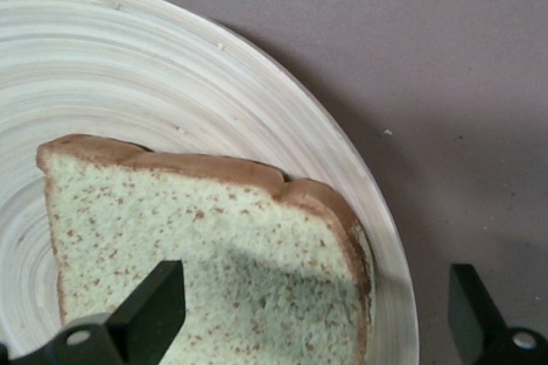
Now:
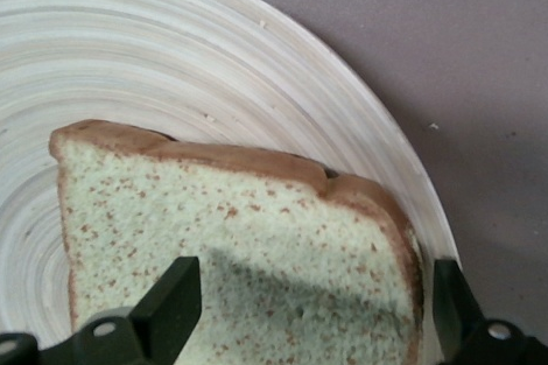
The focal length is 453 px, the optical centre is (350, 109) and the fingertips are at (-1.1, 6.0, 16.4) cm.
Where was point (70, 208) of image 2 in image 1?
[57, 215]
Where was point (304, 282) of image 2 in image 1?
[265, 275]
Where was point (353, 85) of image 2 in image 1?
[302, 99]
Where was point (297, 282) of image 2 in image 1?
[259, 276]
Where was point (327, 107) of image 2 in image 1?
[281, 119]
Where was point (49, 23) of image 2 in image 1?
[33, 49]
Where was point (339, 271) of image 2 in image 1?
[294, 265]
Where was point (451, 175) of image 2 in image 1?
[405, 176]
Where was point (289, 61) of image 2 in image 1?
[246, 78]
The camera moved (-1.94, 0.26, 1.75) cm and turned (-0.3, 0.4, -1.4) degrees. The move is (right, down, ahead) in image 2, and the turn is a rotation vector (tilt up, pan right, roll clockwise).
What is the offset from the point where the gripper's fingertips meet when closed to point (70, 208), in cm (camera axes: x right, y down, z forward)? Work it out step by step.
Match in image 1: (57, 215)
Lens distortion: small
With the camera's turn undone = (57, 215) rotated by (0.3, -0.4, 1.4) degrees = (50, 206)
Disparity in x = 50 − 70 = -20 px
Pixels from centre = 50 − 350 = -300 px
Depth = (focal length × move right − pixels from centre × move ahead) / disparity = (453 × (-1.94) − (-300) × 1.75) / (-20) = (-878.82 − (-525)) / (-20) = -353.82 / (-20) = 17.7 cm
Right of the camera ≈ -11.1 cm
Down from the camera ≈ 3.9 cm
From the fingertips = (right, down, depth) − fingertips = (-11.1, 3.9, 17.7) − (-1.1, 6.0, 16.4) = (-10.0, -2.1, 1.3) cm
Between the fingers? no
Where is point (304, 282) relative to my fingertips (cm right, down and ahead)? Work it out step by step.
Match in image 1: (265, 275)
Lens distortion: small
With the camera's turn undone = (265, 275) rotated by (0.3, -0.4, 1.4) degrees = (258, 270)
Disparity in x = 258 − 304 = -46 px
Pixels from centre = 258 − 350 = -92 px
Depth = (focal length × move right − pixels from centre × move ahead) / disparity = (453 × (-1.94) − (-92) × 1.75) / (-46) = (-878.82 − (-161)) / (-46) = -717.82 / (-46) = 15.6 cm
Right of the camera = (x − centre x) × depth / focal length = (304 − 350) × 15.6 / 453 = -1.6 cm
Down from the camera = (y − centre y) × depth / focal length = (282 − 109) × 15.6 / 453 = 6.0 cm
From the fingertips = (right, down, depth) − fingertips = (-1.6, 6.0, 15.6) − (-1.1, 6.0, 16.4) = (-0.5, 0.0, -0.8) cm
Between the fingers? yes
